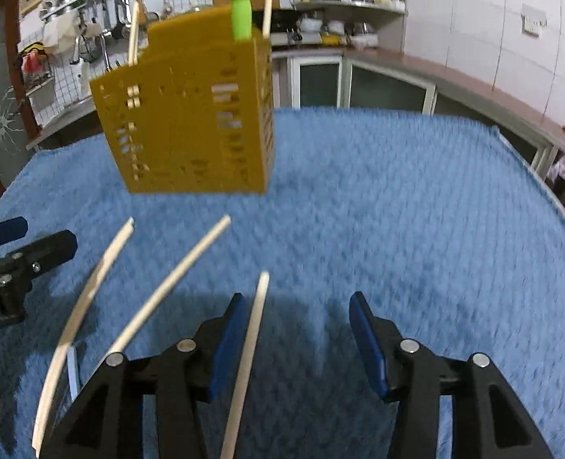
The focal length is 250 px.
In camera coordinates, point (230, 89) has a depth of 6.1 inches.
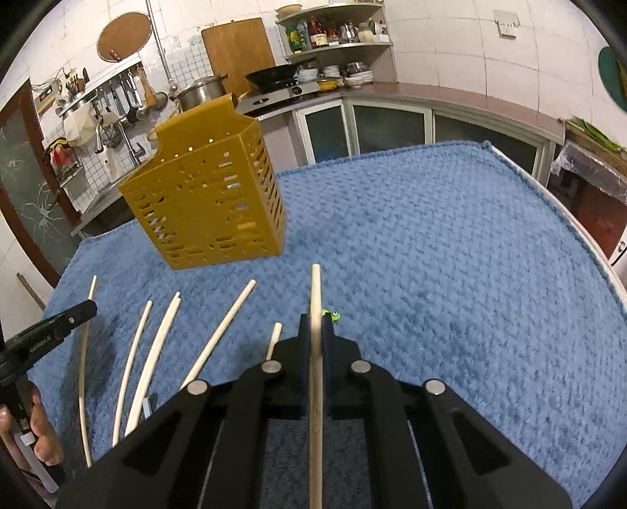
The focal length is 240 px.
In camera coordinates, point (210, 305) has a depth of 8.6 inches.
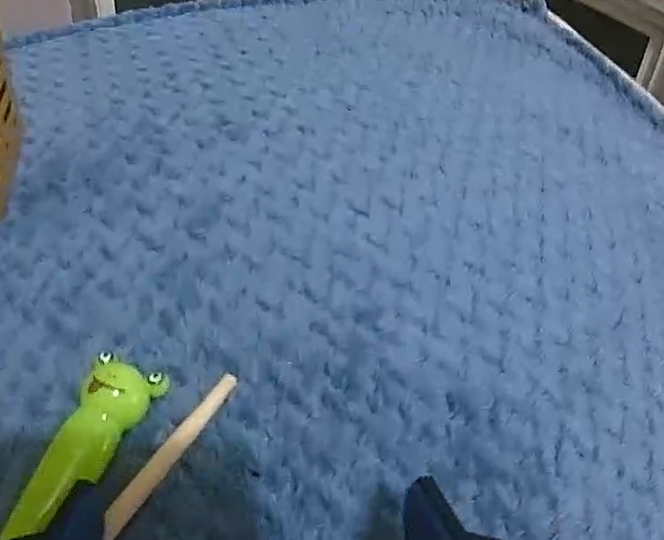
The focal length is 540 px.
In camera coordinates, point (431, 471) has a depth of 5.3 inches.
